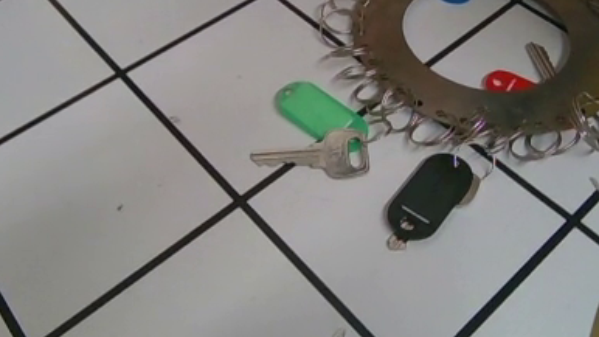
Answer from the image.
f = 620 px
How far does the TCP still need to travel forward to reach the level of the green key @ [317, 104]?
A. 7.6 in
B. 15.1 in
A

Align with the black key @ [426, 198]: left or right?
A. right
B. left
A

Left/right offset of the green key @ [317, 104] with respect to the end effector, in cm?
right by 1.6 cm

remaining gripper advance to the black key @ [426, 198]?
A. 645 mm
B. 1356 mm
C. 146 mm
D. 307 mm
C

